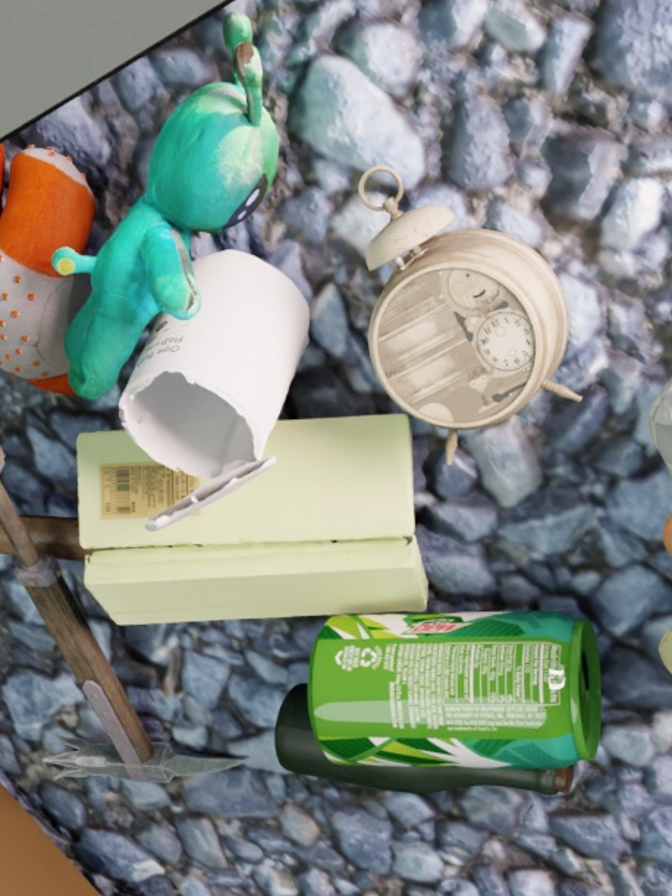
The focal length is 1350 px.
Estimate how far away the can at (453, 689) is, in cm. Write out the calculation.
Edge pixels: (306, 689), (601, 689)
Real size ≈ 15.9 cm
Size in the image = 601 - 306 = 295 px
Depth = focal length × real size / size in the image = 1350 × 15.9 / 295 = 72.8 cm
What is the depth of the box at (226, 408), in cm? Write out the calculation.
Edge pixels: (234, 250), (157, 530)
Real size ≈ 14.6 cm
Size in the image = √((234 - 157)² + (530 - 250)²) = 290 px
Depth = focal length × real size / size in the image = 1350 × 14.6 / 290 = 68.0 cm
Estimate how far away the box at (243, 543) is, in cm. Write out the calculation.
Edge pixels: (78, 526), (415, 508)
Real size ≈ 18.5 cm
Size in the image = √((415 - 78)² + (526 - 508)²) = 337 px
Depth = focal length × real size / size in the image = 1350 × 18.5 / 337 = 74.1 cm
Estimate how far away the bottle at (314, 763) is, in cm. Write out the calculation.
Edge pixels: (282, 702), (569, 789)
Real size ≈ 17.6 cm
Size in the image = √((569 - 282)² + (789 - 702)²) = 300 px
Depth = focal length × real size / size in the image = 1350 × 17.6 / 300 = 79.2 cm
